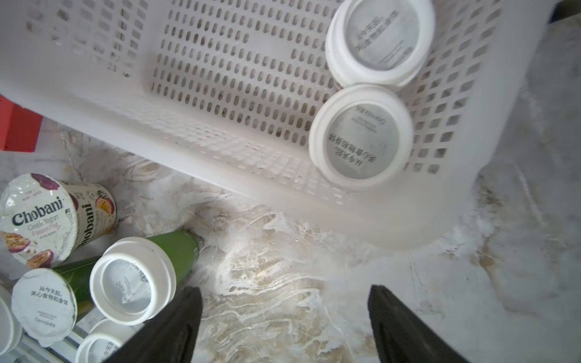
Prompt: Which side of the yogurt cup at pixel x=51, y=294 do I put my fingers on to slide it farther from the gripper, left or right, in the camera view?
Response: right

Prompt: Starting at the middle of the photo, does the path to the yogurt cup head away from or towards the right border?
Response: away from

